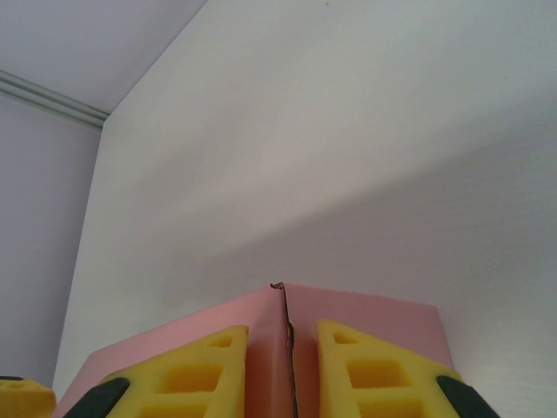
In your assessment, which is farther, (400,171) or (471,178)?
(400,171)

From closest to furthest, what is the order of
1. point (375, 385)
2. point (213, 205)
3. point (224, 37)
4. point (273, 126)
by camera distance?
point (375, 385) → point (273, 126) → point (213, 205) → point (224, 37)

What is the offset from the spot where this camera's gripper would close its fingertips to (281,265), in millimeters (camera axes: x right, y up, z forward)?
(0, -3, 138)

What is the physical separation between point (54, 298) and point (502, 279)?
28.34 inches

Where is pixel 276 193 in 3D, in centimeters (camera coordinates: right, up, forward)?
(-0.3, 1.1, 25.4)

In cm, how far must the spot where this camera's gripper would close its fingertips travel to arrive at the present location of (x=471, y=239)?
10.3

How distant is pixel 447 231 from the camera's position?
0.158m

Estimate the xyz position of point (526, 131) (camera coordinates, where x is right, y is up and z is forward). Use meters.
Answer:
(0.105, 0.033, 0.143)

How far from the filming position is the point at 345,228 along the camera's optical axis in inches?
7.88

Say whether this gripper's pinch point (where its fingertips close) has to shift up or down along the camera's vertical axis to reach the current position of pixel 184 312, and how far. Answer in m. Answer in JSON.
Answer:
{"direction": "down", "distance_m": 0.059}

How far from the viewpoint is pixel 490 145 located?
0.500 feet

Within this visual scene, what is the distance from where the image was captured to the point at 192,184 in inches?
14.06

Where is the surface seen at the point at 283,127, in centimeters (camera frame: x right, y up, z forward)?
(0.3, 6.3, 26.6)

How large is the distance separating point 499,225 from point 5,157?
0.768 m

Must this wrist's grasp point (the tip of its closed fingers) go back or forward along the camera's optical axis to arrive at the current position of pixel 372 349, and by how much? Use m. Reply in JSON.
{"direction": "back", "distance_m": 0.019}

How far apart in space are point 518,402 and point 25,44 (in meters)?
0.769

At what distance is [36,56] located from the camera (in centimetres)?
59.5

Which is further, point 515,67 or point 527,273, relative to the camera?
point 515,67

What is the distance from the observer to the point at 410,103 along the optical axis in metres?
0.188

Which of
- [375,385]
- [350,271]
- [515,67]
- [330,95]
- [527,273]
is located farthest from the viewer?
[330,95]

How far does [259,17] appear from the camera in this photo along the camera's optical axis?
1.103 ft

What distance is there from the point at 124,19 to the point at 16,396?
527mm

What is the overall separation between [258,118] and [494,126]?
187 mm

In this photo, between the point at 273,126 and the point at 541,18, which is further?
the point at 273,126

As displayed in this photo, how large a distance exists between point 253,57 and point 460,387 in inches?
12.77

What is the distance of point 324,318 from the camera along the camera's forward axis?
9.7cm

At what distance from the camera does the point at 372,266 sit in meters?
0.182
